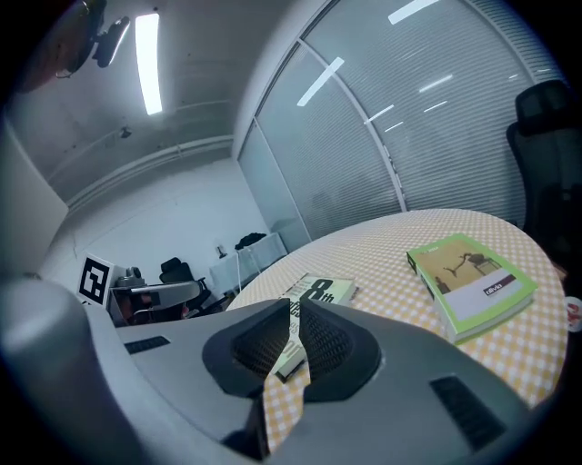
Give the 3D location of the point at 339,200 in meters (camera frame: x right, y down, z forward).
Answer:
(0.422, -0.280, 1.155)

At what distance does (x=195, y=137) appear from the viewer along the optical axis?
2016mm

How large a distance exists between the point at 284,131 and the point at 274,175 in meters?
0.596

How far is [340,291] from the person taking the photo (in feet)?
0.886

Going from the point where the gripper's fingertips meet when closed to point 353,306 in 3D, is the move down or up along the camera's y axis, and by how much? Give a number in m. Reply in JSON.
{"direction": "down", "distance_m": 0.104}

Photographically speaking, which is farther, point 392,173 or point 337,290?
point 392,173

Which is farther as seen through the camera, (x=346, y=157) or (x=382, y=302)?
(x=346, y=157)

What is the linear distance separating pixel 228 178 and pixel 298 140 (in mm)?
1858

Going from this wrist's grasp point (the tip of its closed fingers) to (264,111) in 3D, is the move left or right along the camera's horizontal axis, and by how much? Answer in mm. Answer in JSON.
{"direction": "left", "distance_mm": 326}

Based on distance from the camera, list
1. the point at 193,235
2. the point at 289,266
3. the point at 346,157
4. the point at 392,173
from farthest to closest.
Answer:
the point at 193,235 → the point at 346,157 → the point at 392,173 → the point at 289,266

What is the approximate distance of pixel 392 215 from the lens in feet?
2.165

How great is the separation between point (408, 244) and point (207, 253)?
2667 millimetres

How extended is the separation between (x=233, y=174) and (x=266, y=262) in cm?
185.2

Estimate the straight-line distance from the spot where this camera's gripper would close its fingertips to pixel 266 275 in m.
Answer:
0.591

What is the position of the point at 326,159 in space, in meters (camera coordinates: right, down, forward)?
(0.293, -0.620, 1.073)

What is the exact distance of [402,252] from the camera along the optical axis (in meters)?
0.332

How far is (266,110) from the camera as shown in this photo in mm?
1299

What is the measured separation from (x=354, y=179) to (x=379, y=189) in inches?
8.25

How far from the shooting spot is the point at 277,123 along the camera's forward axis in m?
1.282

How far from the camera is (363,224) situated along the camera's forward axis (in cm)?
75.4

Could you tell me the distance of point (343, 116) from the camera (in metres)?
0.786

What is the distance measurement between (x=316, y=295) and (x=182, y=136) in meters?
3.283

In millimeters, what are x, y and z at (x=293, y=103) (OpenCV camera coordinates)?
(15, -1214, 1020)

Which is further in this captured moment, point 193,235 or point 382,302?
point 193,235

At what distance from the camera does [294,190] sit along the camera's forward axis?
5.145 ft

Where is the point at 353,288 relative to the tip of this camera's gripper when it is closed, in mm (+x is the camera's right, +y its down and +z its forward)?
(148, 76, 179)

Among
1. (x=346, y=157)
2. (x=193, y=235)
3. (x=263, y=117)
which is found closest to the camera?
(x=346, y=157)
